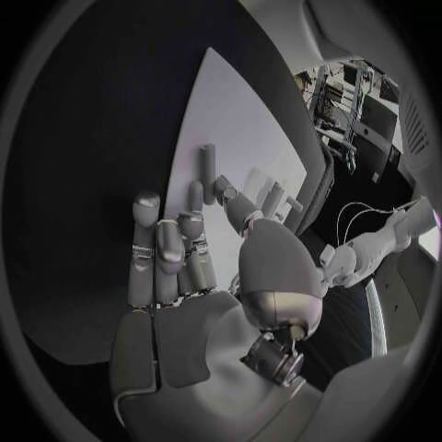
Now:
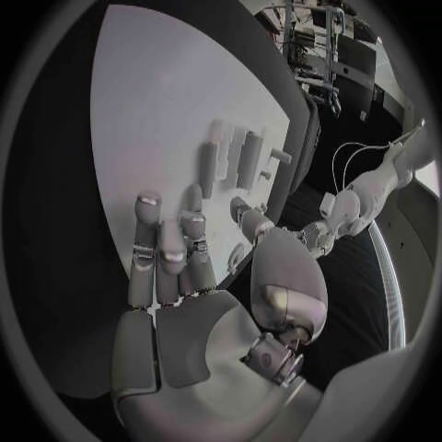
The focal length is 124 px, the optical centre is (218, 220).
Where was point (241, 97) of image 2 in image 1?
[275, 153]
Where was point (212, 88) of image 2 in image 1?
[257, 144]
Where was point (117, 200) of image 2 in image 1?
[175, 204]
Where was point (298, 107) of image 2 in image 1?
[316, 162]
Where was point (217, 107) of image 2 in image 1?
[257, 159]
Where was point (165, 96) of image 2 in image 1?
[228, 142]
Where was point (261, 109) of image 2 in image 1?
[286, 164]
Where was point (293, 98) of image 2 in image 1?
[313, 155]
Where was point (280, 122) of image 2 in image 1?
[298, 174]
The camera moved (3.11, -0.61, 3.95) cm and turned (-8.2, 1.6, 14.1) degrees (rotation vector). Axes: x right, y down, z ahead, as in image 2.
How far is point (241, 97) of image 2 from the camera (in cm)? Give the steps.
In image 1: (275, 153)
Lens distortion: too large to triangulate
Estimated depth: about 12.6 cm
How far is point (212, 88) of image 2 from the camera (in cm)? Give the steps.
In image 1: (257, 144)
Lens distortion: too large to triangulate
Estimated depth: about 9.8 cm
